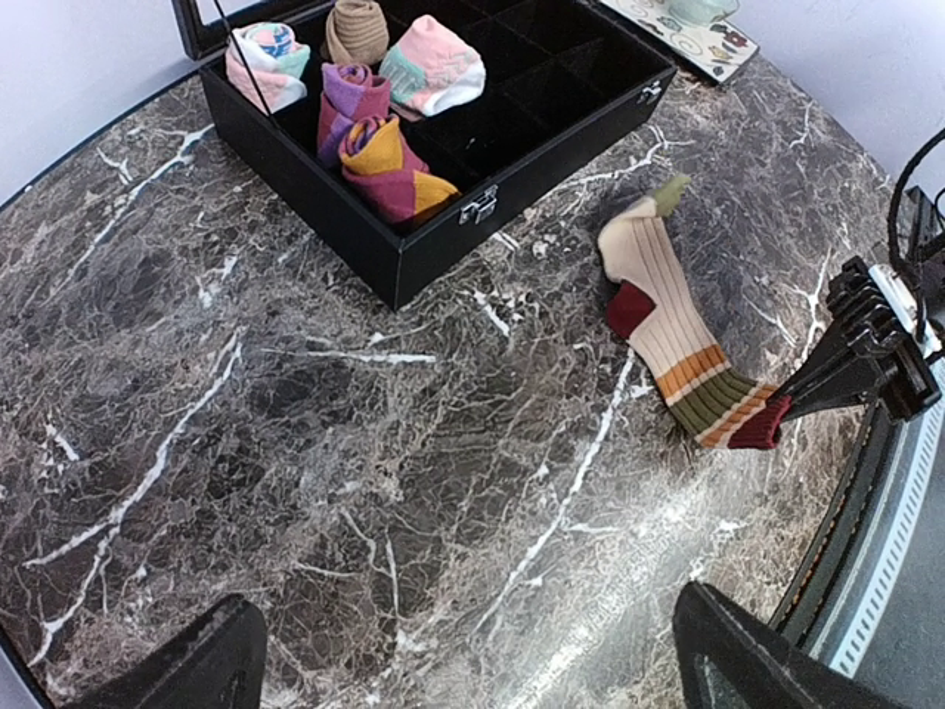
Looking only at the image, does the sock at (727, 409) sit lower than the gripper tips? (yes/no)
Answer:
No.
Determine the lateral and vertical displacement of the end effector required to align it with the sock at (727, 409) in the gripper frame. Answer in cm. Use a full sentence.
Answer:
To center the sock at (727, 409) on the tool axis, the gripper moves 19.3 cm right and 8.6 cm down.
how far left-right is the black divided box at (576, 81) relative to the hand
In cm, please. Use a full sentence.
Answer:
To be in line with the black divided box at (576, 81), the fingertips should slide 9.7 cm right.
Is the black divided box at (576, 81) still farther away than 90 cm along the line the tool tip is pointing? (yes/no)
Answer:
No.
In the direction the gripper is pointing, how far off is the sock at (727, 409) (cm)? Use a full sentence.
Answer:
To be level with the sock at (727, 409), the gripper must still advance 23.2 cm.
